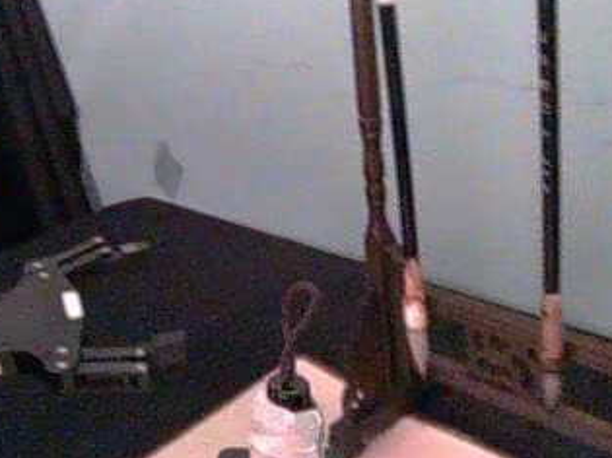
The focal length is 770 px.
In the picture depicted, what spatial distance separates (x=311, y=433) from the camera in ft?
0.447

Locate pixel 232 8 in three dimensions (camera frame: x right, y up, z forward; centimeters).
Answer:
(-7.0, 20.8, 71.8)

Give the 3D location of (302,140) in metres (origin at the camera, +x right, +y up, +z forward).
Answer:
(-0.005, 0.083, 0.726)

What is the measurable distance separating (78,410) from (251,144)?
0.327 meters

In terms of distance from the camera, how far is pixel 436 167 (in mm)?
619

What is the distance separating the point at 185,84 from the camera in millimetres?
821

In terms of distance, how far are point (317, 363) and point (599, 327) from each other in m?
0.206

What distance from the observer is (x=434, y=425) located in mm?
491

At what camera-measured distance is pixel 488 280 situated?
62.7cm

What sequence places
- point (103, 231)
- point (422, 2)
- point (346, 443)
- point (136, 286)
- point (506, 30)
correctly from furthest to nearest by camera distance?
point (103, 231), point (136, 286), point (422, 2), point (506, 30), point (346, 443)

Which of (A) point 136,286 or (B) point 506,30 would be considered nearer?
(B) point 506,30

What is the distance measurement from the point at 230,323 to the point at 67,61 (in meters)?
0.510

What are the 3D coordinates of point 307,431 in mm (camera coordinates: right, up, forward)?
(0, -36, 136)

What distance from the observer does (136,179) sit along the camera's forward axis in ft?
3.236

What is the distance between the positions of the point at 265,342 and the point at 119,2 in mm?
448

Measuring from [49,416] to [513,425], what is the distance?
0.342 meters

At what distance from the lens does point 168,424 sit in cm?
54.7

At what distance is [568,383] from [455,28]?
0.833ft

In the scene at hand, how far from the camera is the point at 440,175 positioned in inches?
24.41

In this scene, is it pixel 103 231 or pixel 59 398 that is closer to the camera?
pixel 59 398

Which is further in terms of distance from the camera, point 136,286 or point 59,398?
point 136,286

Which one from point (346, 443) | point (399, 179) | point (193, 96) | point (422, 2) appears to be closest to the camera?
point (399, 179)

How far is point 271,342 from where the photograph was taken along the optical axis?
0.624m
